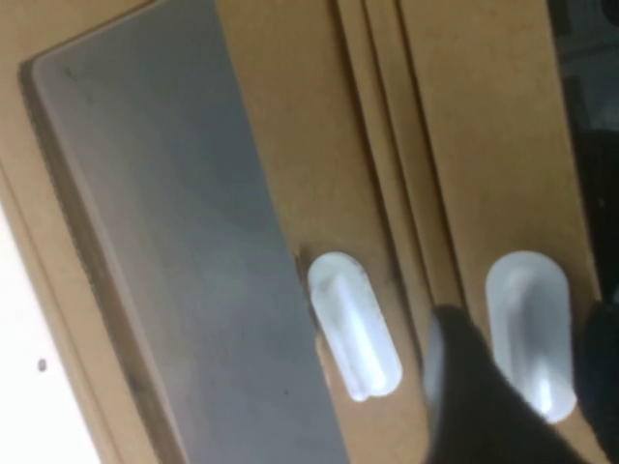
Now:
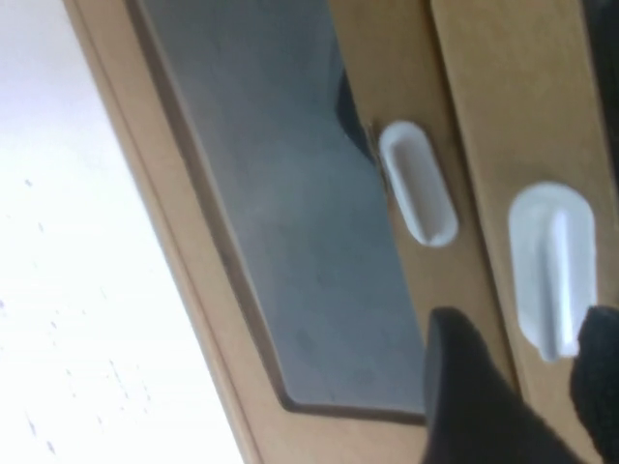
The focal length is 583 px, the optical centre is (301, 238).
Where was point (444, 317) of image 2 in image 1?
on the gripper
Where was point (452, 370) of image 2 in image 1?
on the gripper
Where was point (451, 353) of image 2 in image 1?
on the gripper
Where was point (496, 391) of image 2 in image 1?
on the gripper
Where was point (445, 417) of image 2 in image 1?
on the gripper
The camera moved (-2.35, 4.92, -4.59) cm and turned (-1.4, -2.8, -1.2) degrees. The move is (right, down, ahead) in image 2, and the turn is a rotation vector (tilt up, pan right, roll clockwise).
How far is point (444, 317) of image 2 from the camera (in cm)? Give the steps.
Same point in image 1: it moves with the camera, so can't triangulate
Estimated depth ≈ 10.9 cm
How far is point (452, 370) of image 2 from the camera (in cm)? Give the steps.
Same point in image 1: it moves with the camera, so can't triangulate
Estimated depth ≈ 8.8 cm
